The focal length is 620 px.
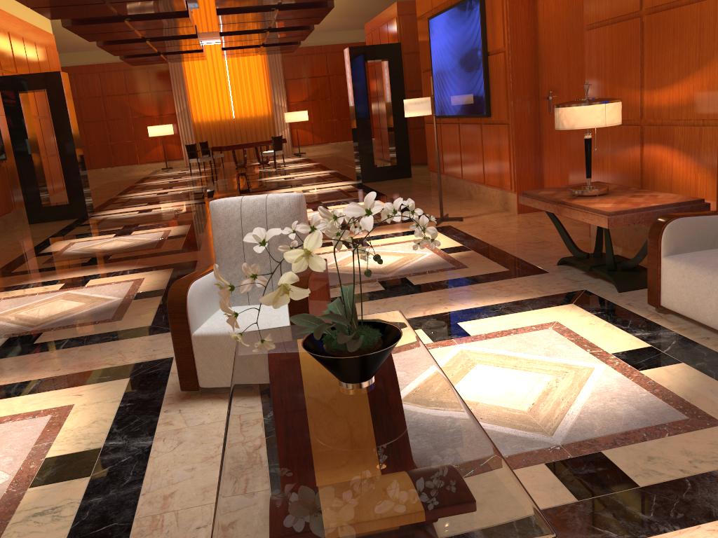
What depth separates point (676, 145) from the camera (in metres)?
4.43

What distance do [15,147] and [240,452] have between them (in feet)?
34.6

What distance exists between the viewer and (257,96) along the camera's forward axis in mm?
22143

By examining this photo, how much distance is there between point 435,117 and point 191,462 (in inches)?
205

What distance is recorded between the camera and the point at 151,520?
226 centimetres

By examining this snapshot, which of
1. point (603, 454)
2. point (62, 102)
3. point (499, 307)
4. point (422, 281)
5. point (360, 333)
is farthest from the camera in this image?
point (62, 102)

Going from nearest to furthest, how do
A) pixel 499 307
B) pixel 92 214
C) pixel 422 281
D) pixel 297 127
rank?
1. pixel 499 307
2. pixel 422 281
3. pixel 92 214
4. pixel 297 127

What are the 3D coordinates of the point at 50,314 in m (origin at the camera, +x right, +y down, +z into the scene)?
(-2.52, 0.58, 5.06)

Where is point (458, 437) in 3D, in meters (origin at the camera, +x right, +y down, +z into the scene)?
(0.27, 0.52, 1.68)

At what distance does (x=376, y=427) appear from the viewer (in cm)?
178

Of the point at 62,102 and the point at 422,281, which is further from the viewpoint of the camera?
the point at 62,102

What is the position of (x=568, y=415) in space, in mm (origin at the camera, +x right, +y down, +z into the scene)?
(907, 744, 2692)

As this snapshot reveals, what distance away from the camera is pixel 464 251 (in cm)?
575

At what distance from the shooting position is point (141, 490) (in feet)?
8.06

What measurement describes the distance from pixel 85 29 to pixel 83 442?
409 inches

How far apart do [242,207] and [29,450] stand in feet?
5.13

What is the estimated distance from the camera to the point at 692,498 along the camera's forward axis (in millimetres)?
2085

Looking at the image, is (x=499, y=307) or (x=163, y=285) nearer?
(x=499, y=307)

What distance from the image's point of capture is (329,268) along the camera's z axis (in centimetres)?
563

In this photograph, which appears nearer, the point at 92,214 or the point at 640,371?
the point at 640,371

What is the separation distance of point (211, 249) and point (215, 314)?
3756 mm

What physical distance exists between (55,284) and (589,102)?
512 centimetres

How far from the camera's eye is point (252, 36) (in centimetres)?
1446
